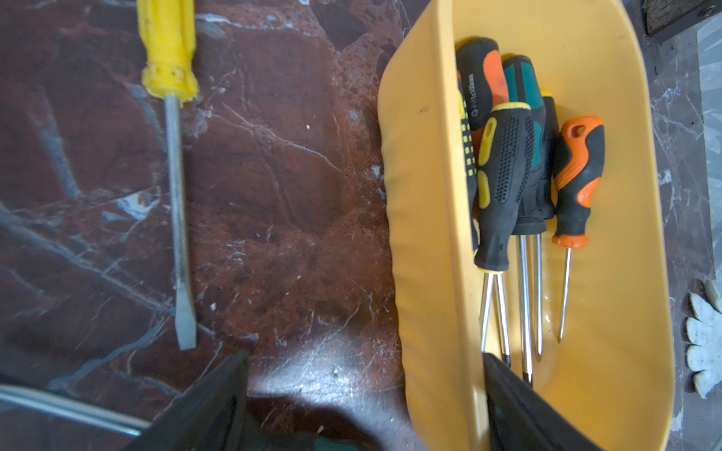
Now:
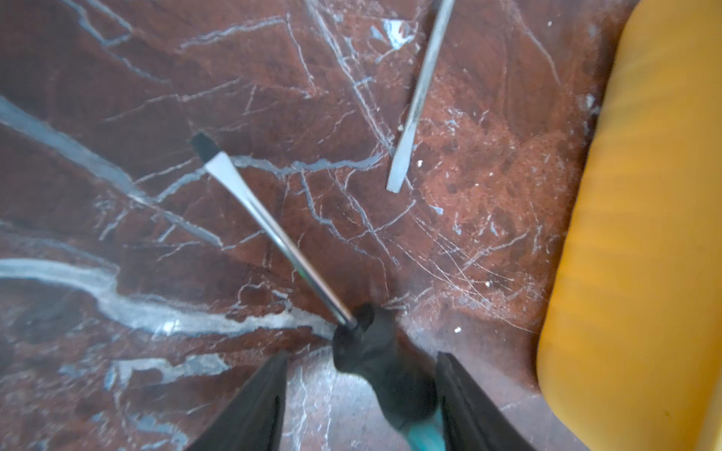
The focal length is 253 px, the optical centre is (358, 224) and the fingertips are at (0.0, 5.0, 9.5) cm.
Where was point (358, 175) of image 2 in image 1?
[140, 353]
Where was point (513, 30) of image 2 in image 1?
[271, 148]
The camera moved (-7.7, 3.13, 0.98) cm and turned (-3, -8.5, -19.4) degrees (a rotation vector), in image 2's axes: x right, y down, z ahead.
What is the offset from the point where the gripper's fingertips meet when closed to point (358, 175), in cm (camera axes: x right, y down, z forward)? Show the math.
Same point in image 1: (140, 353)
Lens distortion: small
With the camera's turn undone = (140, 353) rotated by (3, 8.5, 19.4) degrees = (177, 261)
Parallax in x = 177 - 358 = -181 px
Pixels from centre = 177 - 358 = -181 px
Depth = (focal length · move right - pixels from centre · move ahead) / parallax = (253 · (-7.7) - (-181) · 0.98) / (-181) = (-1948.1 - (-177.38)) / (-181) = -1770.72 / (-181) = 9.8 cm
Right of the camera = (x - centre x) · depth / focal length = (358 - 358) · 9.8 / 253 = 0.0 cm
Down from the camera = (y - centre y) · depth / focal length = (175 - 224) · 9.8 / 253 = -1.9 cm
From the fingertips = (right, down, depth) - fingertips = (0.0, -1.9, 9.8) - (0.0, 5.0, 9.5) = (0.0, -6.9, 0.3) cm
Would the fingertips close on that exact spot? no
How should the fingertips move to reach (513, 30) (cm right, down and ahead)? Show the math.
Same point in image 1: (271, 148)
Lens distortion: small
With the camera's turn undone = (271, 148) rotated by (3, 8.5, 19.4) degrees = (341, 118)
Parallax in x = 341 - 513 = -172 px
Pixels from centre = 341 - 358 = -17 px
Depth = (focal length · move right - pixels from centre · move ahead) / parallax = (253 · (-7.7) - (-17) · 0.98) / (-172) = (-1948.1 - (-16.66)) / (-172) = -1931.44 / (-172) = 11.2 cm
Right of the camera ≈ 6.8 cm
Down from the camera ≈ -8.0 cm
From the fingertips = (right, down, depth) - fingertips = (6.8, -8.0, 11.2) - (0.0, 5.0, 9.5) = (6.8, -13.0, 1.7) cm
Would the fingertips close on that exact spot? no
